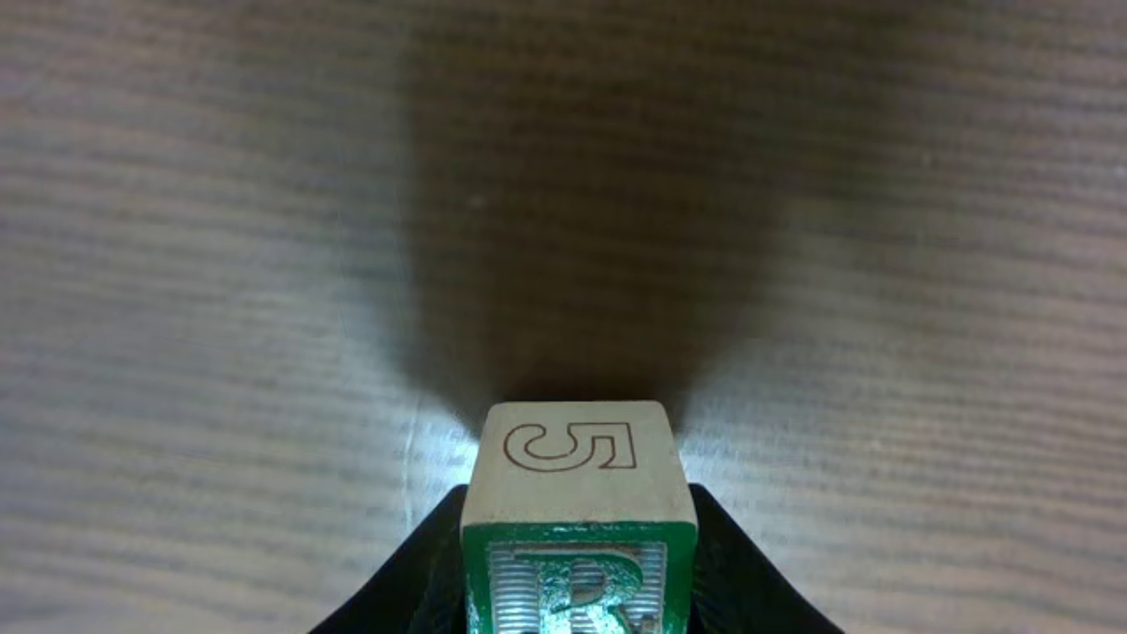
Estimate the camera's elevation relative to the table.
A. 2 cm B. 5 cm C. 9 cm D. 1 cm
C.
